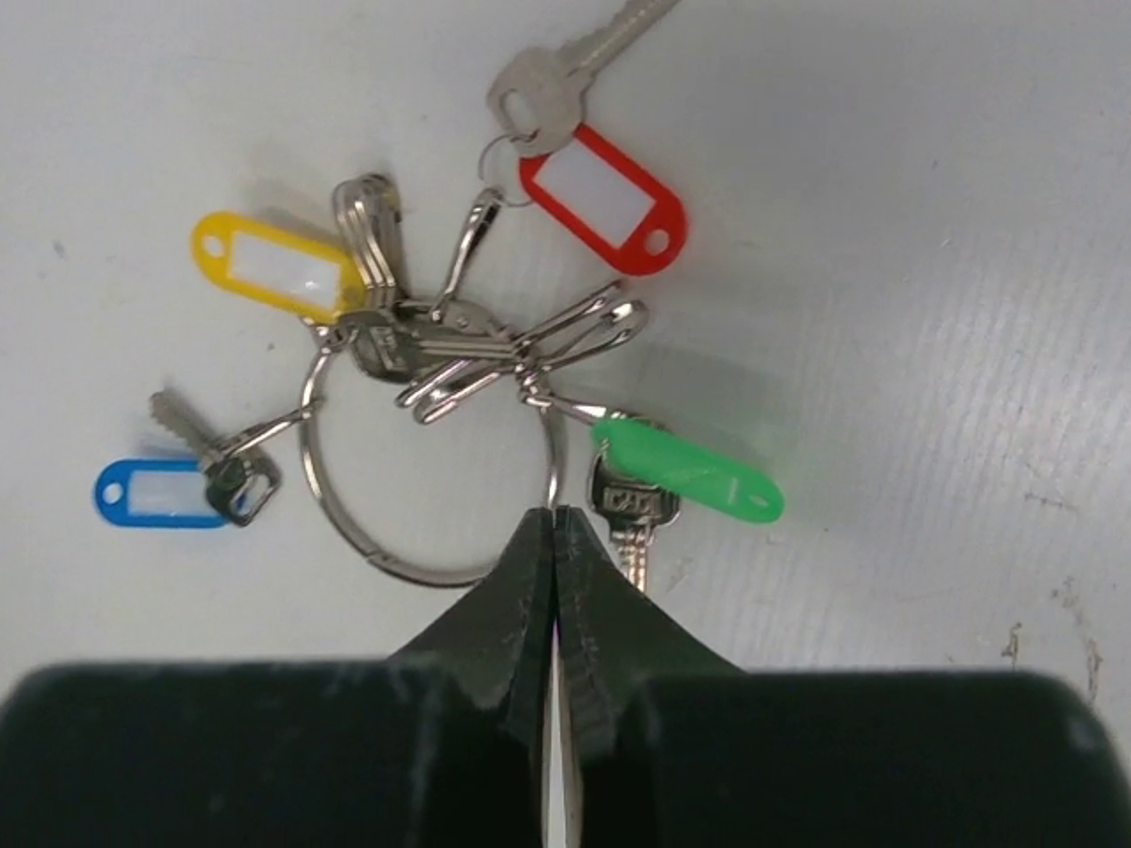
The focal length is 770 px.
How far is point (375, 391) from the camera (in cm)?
22.3
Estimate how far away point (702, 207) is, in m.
0.182
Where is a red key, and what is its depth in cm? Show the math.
Pixel: (589, 184)
Edges: (553, 154), (676, 257)
Size in the image = sqrt((676 - 553)^2 + (257 - 154)^2) = 160 px
True size ≈ 4.1 cm
Depth = focal length * true size / size in the image = 770 * 4.1 / 160 = 19.7 cm
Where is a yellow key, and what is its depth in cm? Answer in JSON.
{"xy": [292, 272], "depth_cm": 21.2}
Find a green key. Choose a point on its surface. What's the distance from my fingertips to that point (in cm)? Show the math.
Where the fingertips would meet: at (554, 522), depth ≈ 14.9 cm
Green key: at (651, 454), depth ≈ 18.4 cm
Ahead = object depth - fingertip depth = 18.4 - 14.9 = 3.5 cm
Right of the fingertips ≈ 2.3 cm
Down from the fingertips ≈ -1.2 cm
Total distance = sqrt(ahead^2 + right^2 + down^2) = sqrt(3.5^2 + 2.3^2 + (-1.2)^2) = 4.4 cm
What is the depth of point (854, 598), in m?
0.187
